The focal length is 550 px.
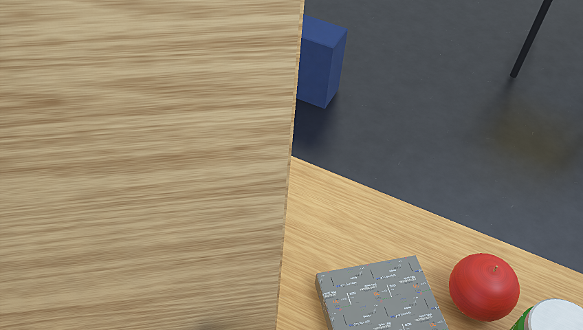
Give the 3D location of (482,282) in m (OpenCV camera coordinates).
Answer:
(0.220, 0.136, 0.628)

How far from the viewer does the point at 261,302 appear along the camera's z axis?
1.614ft

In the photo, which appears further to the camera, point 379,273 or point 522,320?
point 379,273

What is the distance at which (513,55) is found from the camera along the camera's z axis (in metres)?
2.303

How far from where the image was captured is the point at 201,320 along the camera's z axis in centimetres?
49.9

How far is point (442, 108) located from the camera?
6.731 feet

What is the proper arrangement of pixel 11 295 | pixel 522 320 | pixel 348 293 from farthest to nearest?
pixel 348 293 > pixel 522 320 > pixel 11 295

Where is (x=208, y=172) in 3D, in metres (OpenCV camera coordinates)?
(-0.053, 0.005, 0.348)

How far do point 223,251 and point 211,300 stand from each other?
0.251ft

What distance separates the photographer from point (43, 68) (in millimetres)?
269

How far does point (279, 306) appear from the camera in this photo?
67.1cm

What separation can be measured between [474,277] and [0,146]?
0.520 m

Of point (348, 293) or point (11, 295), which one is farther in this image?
point (348, 293)

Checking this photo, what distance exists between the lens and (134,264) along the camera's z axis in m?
0.412

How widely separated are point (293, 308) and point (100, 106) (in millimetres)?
444

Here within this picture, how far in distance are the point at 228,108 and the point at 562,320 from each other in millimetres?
416

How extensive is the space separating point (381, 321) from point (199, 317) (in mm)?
243

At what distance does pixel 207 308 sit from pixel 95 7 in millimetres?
308

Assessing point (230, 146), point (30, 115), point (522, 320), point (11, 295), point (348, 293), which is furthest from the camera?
point (348, 293)

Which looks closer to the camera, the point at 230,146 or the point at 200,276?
the point at 230,146

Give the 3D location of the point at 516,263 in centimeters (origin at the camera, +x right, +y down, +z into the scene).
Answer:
(30.2, 13.3, 73.2)

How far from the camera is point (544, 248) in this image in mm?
1657

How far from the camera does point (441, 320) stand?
0.644 metres
